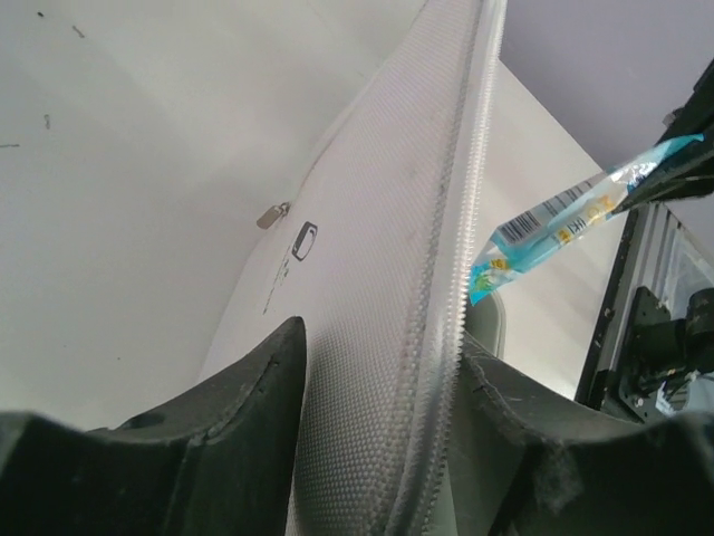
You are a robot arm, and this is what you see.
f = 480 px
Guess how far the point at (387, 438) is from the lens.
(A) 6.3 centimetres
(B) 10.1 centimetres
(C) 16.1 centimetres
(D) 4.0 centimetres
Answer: B
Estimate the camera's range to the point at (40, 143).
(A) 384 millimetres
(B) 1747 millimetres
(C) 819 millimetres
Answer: A
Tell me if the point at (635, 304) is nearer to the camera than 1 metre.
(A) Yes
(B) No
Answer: A
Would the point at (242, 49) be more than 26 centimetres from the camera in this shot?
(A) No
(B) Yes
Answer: B
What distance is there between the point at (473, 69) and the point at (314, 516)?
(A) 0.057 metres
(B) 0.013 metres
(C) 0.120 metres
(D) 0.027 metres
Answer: C
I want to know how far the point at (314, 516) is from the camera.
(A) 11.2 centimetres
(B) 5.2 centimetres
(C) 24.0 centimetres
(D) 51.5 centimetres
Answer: A
